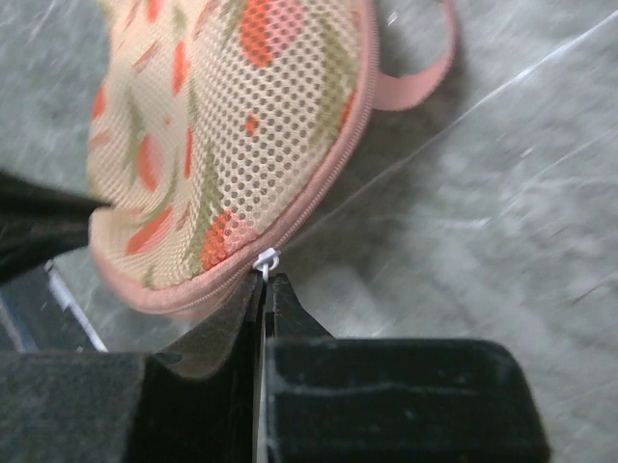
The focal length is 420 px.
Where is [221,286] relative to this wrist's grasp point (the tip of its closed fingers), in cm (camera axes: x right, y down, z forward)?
(-1.7, 0.2, 0.0)

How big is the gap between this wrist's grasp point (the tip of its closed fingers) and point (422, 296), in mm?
63

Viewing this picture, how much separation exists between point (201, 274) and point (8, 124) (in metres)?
0.317

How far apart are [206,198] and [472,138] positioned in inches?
4.06

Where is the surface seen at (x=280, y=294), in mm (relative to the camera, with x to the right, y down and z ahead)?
(-8, 17, 114)

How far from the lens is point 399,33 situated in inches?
7.05

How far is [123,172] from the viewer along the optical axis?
20.2cm

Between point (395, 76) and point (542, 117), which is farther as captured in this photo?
point (395, 76)

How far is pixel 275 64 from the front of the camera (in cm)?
14.0

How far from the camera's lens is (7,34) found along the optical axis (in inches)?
14.00

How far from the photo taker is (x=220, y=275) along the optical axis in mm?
144

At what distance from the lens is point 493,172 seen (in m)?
0.159

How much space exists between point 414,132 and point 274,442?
0.161m

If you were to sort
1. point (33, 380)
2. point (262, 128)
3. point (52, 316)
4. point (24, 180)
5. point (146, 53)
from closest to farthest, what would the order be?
point (33, 380), point (262, 128), point (24, 180), point (146, 53), point (52, 316)

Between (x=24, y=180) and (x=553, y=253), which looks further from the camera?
(x=24, y=180)

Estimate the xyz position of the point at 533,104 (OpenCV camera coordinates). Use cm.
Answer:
(8.0, -4.5, 15.4)

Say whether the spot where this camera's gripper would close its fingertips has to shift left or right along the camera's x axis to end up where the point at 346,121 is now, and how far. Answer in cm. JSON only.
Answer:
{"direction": "right", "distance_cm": 2.6}

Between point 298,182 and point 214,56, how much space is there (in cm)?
6.0

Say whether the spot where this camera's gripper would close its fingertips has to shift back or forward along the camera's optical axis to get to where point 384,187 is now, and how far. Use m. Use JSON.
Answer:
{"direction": "forward", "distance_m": 0.030}

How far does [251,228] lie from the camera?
5.50 inches

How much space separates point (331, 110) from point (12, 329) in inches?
12.62

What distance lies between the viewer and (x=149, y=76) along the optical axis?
0.190 m

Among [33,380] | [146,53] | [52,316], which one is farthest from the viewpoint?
[52,316]

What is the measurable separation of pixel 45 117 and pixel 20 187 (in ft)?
0.616

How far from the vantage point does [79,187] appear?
0.288 meters

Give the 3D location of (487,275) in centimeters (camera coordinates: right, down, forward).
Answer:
(6.5, 1.6, 15.8)
